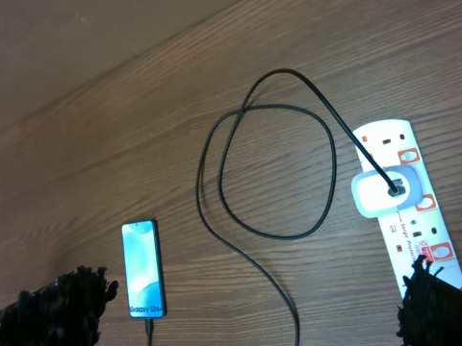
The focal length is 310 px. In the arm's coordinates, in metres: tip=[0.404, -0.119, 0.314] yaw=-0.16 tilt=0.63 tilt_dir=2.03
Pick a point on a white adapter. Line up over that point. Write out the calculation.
White adapter: at (381, 187)
Spot straight below the gripper: (358, 217)
Offset right in the image ~ 0.030 m
Offset up in the image ~ 0.036 m
Image right, in the arm's axes = (cos(yaw), sin(yaw)) = (cos(-0.16), sin(-0.16)) = (0.987, -0.159)
Image up, in the arm's axes = (-sin(yaw), cos(yaw)) = (0.159, 0.987)
Move = offset right * image right + offset up * image up = 0.030 * (0.987, -0.159) + 0.036 * (0.159, 0.987) = (0.035, 0.031) m
Target = tip + move = (0.404, -0.119) + (0.035, 0.031) = (0.439, -0.088) m
Distance to move = sqrt(0.035**2 + 0.031**2) = 0.047 m
Lined up before moving (within 0.02 m)? 0.047 >= 0.02, so no
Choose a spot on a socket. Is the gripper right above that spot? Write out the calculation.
Socket: at (422, 238)
Spot straight below the gripper: (358, 217)
Offset right in the image ~ 0.069 m
Offset up in the image ~ -0.019 m
Image right, in the arm's axes = (cos(yaw), sin(yaw)) = (cos(-0.16), sin(-0.16)) = (0.987, -0.159)
Image up, in the arm's axes = (-sin(yaw), cos(yaw)) = (0.159, 0.987)
Move = offset right * image right + offset up * image up = 0.069 * (0.987, -0.159) + (-0.019) * (0.159, 0.987) = (0.065, -0.030) m
Target = tip + move = (0.404, -0.119) + (0.065, -0.030) = (0.469, -0.149) m
Distance to move = sqrt(0.065**2 + (-0.030)**2) = 0.072 m
Lined up (within 0.02 m)? 0.072 >= 0.02, so no
